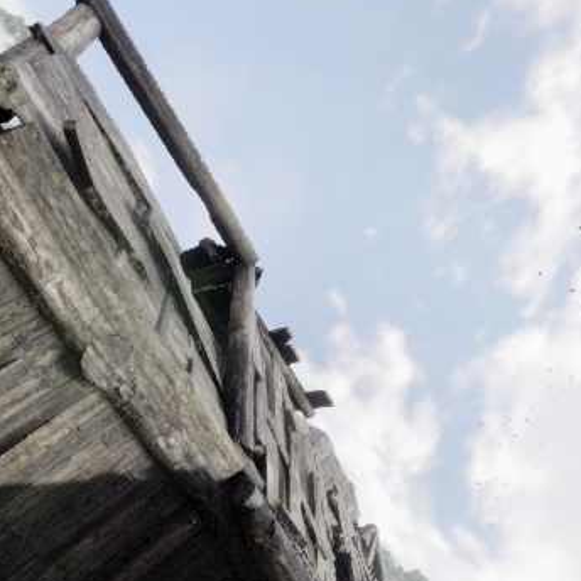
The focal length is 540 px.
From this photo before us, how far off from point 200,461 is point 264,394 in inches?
104

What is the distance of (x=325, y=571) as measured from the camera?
7.97m

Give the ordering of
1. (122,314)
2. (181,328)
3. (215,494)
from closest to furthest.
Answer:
(122,314), (215,494), (181,328)

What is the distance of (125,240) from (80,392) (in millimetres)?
1628

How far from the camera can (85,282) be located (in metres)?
4.97

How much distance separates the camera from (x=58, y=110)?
555 cm

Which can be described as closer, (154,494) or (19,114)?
(19,114)

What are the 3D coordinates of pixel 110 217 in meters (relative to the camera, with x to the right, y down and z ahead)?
(-1.80, -0.69, 5.39)

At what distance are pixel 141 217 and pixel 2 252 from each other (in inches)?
80.2

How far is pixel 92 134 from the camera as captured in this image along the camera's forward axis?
6.23 metres

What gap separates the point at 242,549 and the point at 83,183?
4.76 meters

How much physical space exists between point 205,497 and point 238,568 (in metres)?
1.38

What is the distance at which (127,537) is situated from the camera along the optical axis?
5.66 meters

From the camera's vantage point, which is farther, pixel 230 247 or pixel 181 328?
pixel 230 247

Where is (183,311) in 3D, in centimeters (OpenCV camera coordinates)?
(-137, 29, 670)

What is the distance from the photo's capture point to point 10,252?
451 centimetres

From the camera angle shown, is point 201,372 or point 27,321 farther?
point 201,372

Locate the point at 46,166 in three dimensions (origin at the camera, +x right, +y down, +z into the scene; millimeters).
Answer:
(-2097, -1027, 4676)

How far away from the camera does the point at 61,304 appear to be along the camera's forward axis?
4.77 metres

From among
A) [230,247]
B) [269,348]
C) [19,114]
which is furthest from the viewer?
[269,348]

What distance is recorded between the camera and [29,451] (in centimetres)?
480

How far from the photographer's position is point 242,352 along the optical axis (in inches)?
322

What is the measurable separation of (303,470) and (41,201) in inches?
261
